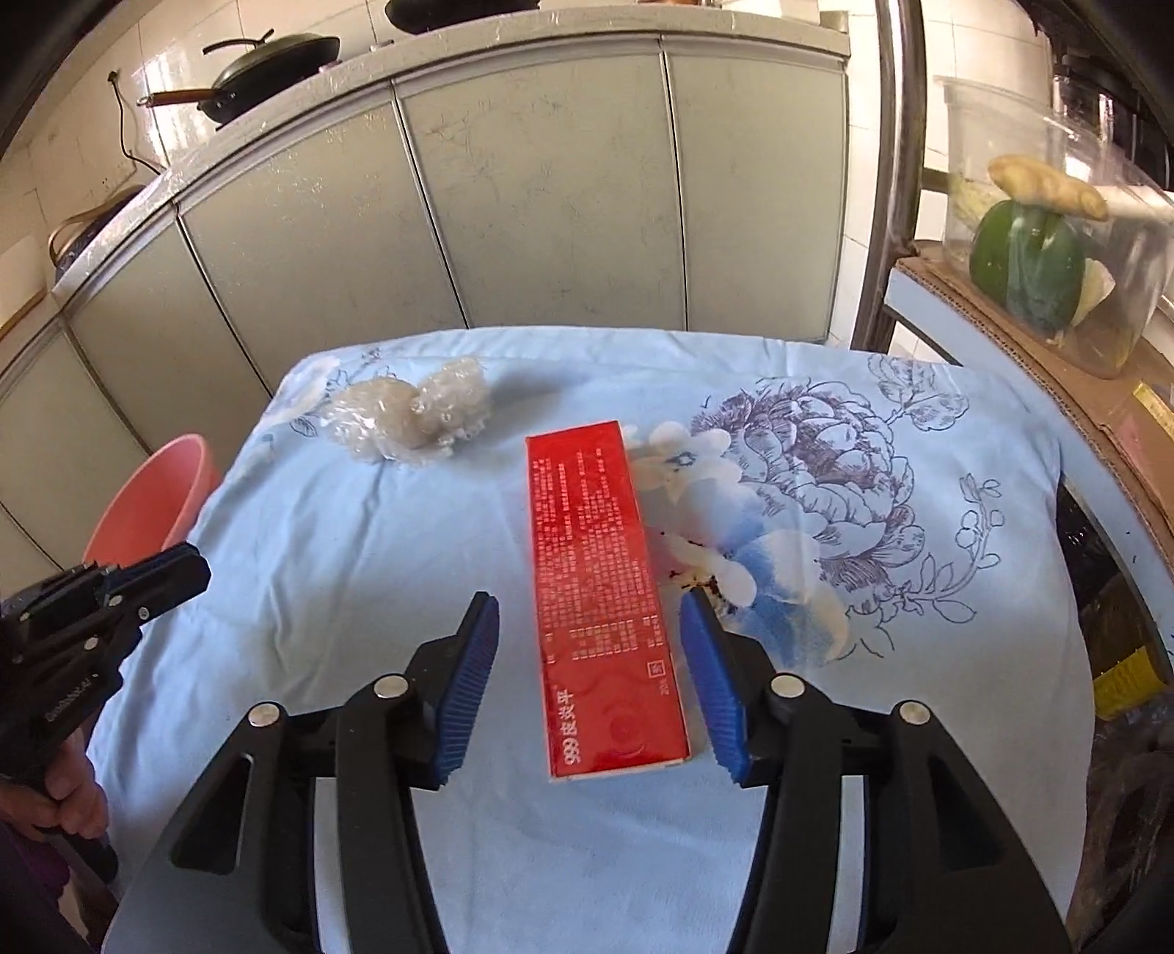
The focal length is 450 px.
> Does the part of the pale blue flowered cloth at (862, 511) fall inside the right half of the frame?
yes
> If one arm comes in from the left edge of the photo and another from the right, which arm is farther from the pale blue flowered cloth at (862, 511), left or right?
left
